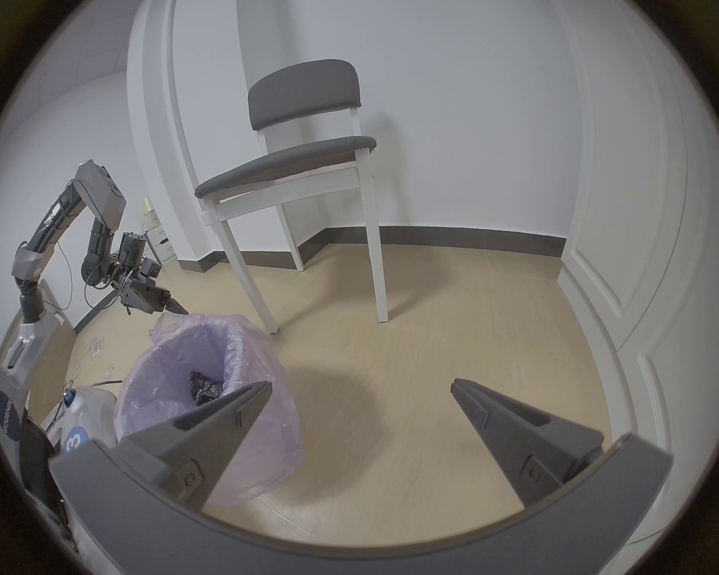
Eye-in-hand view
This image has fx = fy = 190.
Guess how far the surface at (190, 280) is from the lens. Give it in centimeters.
104.8

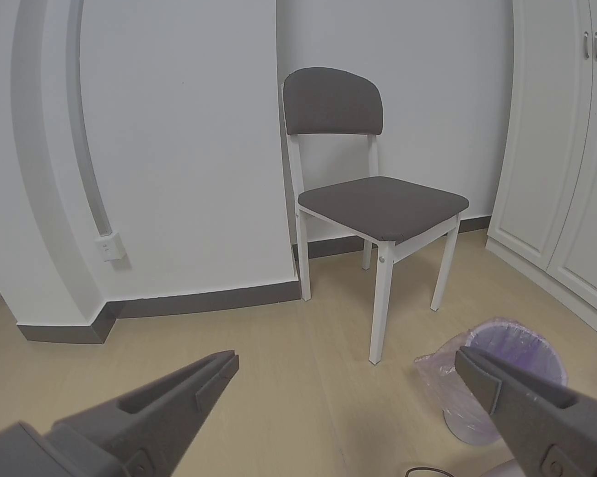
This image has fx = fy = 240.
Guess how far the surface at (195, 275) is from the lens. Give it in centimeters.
82.9

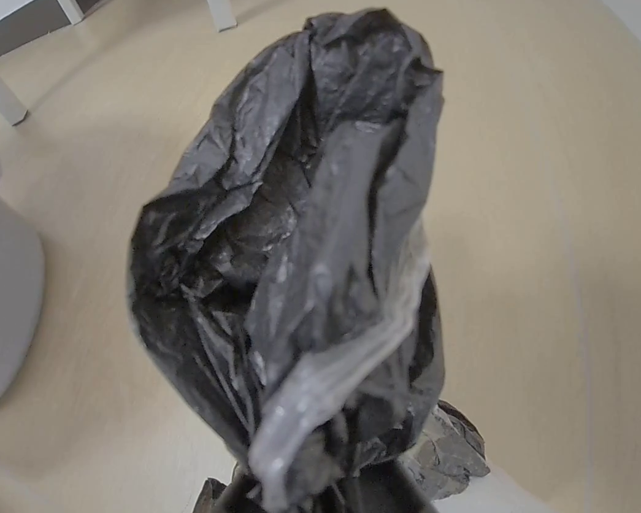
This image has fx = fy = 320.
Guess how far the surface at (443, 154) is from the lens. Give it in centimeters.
21.2

